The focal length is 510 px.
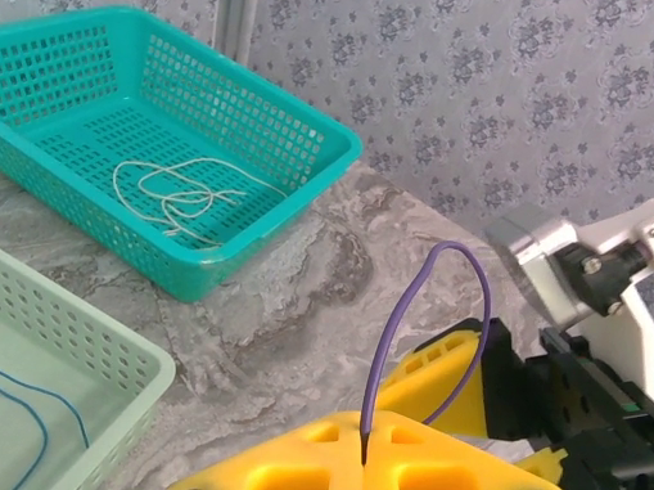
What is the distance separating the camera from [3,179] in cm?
51.3

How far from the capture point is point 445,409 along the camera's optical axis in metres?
0.238

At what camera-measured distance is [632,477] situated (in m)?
0.142

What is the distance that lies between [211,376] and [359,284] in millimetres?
186

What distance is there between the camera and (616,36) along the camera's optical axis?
518 millimetres

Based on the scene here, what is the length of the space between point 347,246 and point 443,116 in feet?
0.795

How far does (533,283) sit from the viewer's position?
17.7 cm

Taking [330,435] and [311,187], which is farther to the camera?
[311,187]

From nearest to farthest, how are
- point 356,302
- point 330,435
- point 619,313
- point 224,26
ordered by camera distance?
point 330,435 → point 619,313 → point 356,302 → point 224,26

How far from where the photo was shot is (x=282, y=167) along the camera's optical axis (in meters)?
0.593

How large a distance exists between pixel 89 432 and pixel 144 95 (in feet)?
1.431

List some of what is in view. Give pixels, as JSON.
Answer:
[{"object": "white cable", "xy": [183, 193]}, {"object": "purple cable", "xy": [452, 247]}, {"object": "teal basket", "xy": [260, 238]}]

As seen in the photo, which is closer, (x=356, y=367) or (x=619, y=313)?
(x=619, y=313)

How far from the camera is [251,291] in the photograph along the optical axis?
1.617ft

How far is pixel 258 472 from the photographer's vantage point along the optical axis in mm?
70

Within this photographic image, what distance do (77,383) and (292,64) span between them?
1.850 ft

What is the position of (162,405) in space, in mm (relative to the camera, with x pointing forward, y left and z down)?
(394, 127, 124)

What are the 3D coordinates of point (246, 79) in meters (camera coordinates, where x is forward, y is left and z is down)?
(0.571, 0.090, -0.185)
